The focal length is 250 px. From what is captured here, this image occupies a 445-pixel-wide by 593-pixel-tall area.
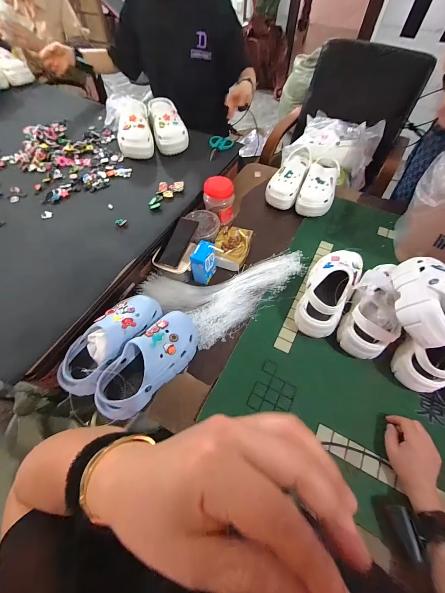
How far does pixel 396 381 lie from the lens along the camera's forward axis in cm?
55.8

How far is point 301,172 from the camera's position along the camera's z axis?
0.830 meters

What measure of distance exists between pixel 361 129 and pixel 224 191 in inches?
27.81

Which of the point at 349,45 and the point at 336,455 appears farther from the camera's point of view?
the point at 349,45

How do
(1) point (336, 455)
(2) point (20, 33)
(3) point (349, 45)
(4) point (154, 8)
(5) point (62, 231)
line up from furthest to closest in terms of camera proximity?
1. (2) point (20, 33)
2. (3) point (349, 45)
3. (4) point (154, 8)
4. (5) point (62, 231)
5. (1) point (336, 455)

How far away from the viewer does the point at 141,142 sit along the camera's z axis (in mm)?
795

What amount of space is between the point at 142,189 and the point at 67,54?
2.341 feet

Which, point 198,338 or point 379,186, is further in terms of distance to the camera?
point 379,186

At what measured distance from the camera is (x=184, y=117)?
1.116 meters

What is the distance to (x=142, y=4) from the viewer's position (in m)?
0.880

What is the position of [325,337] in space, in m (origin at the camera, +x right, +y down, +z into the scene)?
(0.255, 0.101, 0.609)

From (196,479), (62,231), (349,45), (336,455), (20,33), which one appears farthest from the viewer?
(20,33)

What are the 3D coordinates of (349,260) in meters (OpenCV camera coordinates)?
(0.328, -0.093, 0.636)

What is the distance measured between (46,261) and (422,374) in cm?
90.8

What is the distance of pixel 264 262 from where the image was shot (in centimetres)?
73.5

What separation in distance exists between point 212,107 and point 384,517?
4.730 ft

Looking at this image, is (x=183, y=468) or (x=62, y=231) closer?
(x=183, y=468)

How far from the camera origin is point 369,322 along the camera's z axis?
529 millimetres

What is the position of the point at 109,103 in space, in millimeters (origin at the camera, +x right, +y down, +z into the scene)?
(-386, -657, 841)

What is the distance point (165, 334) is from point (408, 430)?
0.517m

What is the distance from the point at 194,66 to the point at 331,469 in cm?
135.8

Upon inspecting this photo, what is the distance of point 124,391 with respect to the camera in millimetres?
496

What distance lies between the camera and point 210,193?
0.725 meters
